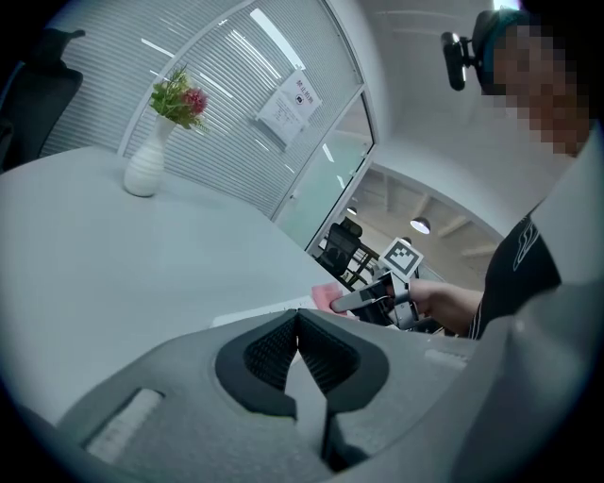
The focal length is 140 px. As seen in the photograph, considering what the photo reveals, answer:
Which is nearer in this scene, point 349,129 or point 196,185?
point 196,185

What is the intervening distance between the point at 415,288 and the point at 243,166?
99.4cm

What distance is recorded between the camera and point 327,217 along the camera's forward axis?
2.006 m

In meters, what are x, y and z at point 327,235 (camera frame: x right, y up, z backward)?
(0.393, 0.075, -2.104)

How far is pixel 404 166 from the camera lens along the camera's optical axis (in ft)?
5.588

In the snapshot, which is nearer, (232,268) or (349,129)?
(232,268)

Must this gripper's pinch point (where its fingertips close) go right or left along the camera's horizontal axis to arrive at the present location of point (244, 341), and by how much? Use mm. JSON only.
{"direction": "left", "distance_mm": 35}

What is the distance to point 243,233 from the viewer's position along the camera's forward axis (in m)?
0.461

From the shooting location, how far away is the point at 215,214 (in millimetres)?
458

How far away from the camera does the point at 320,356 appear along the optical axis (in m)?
0.076

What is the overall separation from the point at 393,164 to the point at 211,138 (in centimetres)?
229.4

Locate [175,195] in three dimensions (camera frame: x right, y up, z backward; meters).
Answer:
(-0.427, 0.152, -0.380)

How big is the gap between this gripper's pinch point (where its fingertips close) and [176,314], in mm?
159

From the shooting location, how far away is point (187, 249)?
0.759 ft

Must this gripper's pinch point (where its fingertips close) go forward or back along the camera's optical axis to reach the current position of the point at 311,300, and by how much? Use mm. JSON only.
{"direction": "forward", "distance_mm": 172}

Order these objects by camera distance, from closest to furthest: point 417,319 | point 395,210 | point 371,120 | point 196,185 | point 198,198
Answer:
point 417,319, point 198,198, point 196,185, point 371,120, point 395,210

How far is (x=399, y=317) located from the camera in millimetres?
202

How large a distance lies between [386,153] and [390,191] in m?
2.249

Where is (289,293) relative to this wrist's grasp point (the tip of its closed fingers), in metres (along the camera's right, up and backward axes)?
(-0.034, -0.068, -0.199)

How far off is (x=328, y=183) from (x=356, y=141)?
0.806 meters

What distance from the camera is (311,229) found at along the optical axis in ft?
6.837

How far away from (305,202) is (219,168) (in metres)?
1.496

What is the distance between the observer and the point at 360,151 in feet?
5.981

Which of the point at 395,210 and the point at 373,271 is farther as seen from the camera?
the point at 395,210

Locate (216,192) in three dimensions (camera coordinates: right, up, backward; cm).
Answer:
(-48.3, 27.3, -72.8)

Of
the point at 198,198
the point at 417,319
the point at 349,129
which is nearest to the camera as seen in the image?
the point at 417,319

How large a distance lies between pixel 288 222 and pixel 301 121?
1474 millimetres
